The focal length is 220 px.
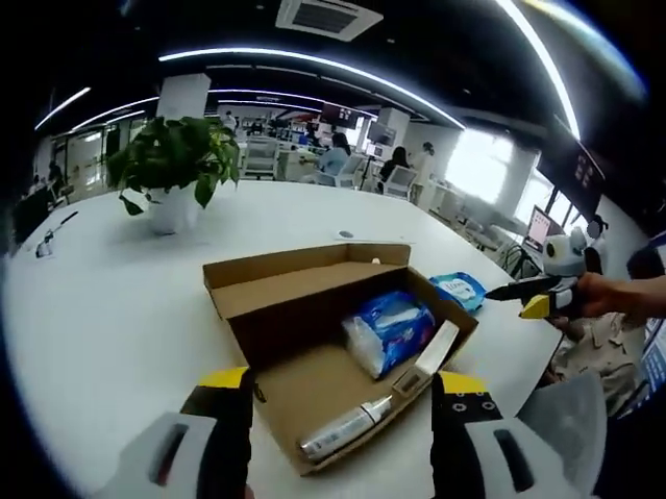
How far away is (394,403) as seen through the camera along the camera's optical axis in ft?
0.70

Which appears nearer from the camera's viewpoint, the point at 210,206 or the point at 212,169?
the point at 212,169

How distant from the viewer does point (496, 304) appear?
1.584 feet

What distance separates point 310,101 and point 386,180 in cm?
439.1

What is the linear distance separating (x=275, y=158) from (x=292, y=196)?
7.927 feet

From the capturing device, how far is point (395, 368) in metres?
0.27

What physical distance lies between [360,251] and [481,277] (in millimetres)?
473

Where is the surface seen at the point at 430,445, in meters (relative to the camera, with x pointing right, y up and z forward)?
(0.115, -0.231, 0.163)

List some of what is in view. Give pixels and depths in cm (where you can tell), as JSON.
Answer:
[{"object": "silver tube", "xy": [348, 425], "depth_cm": 16.3}, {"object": "soft blue packet", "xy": [391, 329], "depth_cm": 26.5}, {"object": "wipes pack", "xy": [459, 288], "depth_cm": 43.0}, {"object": "potted plant", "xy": [177, 155], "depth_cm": 31.6}, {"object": "cardboard shoe box", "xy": [273, 339], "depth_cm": 23.7}, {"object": "white table", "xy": [115, 302]}]

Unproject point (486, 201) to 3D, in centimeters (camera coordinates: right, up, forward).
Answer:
(327.7, 113.0, 384.1)

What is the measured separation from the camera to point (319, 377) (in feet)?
0.77

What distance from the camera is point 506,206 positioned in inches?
136.35

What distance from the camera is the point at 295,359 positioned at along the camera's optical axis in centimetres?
25.2

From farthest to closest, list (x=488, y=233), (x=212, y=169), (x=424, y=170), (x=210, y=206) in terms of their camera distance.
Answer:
(x=424, y=170), (x=488, y=233), (x=210, y=206), (x=212, y=169)

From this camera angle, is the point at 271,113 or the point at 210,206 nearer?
the point at 210,206

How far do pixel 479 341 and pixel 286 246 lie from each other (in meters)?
0.47

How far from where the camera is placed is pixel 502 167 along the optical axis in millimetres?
3419

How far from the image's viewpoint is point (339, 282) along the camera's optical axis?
0.28 metres
